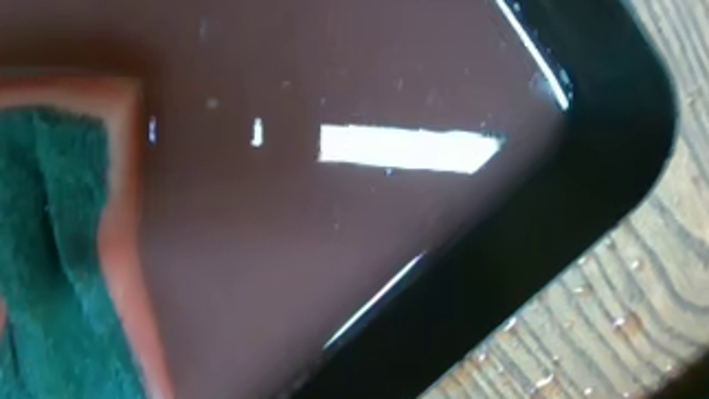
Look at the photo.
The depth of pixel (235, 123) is 18.6 centimetres.
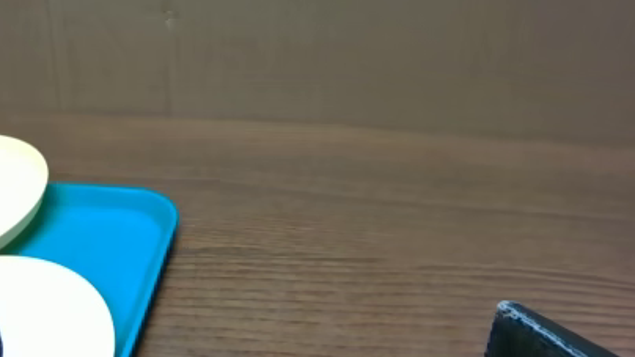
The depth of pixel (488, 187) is 52.7 centimetres.
